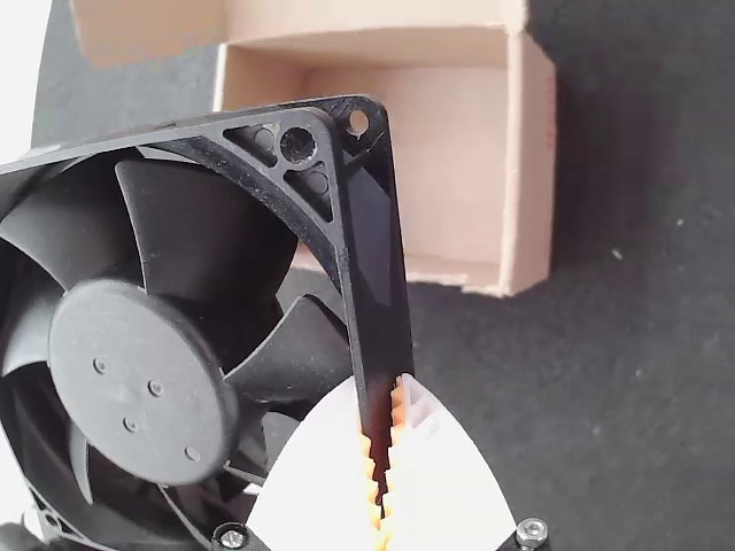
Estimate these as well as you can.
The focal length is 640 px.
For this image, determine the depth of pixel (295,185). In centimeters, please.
~12.6 cm
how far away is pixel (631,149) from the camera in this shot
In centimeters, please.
~32.7 cm
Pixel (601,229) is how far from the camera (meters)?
~0.340 m
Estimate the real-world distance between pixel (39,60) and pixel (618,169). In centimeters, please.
~60.9 cm
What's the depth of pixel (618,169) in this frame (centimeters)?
~33.2 cm
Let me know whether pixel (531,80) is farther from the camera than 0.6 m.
No
